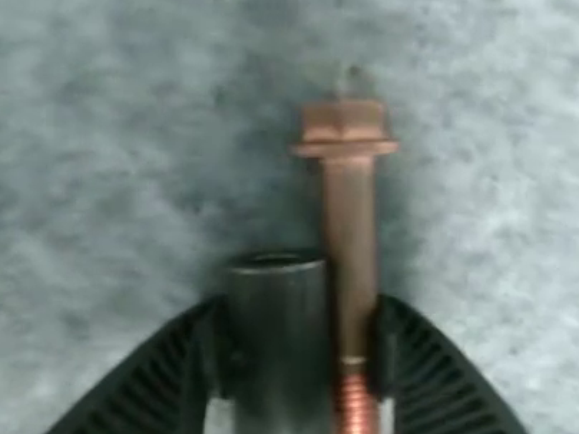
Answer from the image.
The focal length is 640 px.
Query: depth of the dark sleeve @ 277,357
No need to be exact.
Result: 0.12 m
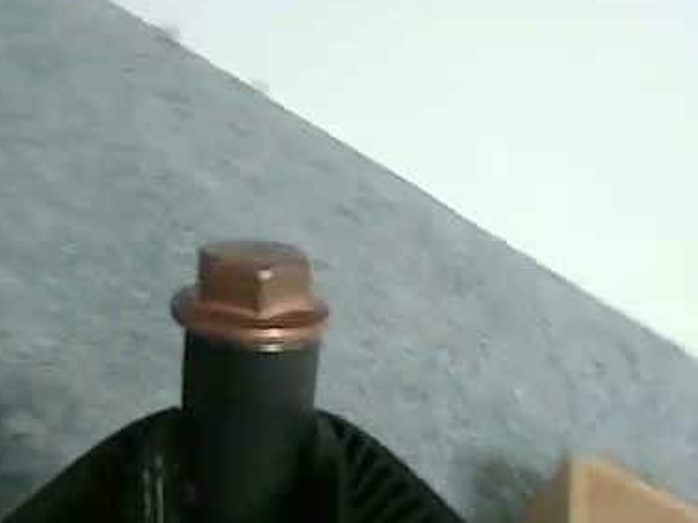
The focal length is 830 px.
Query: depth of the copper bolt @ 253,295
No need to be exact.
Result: 0.11 m
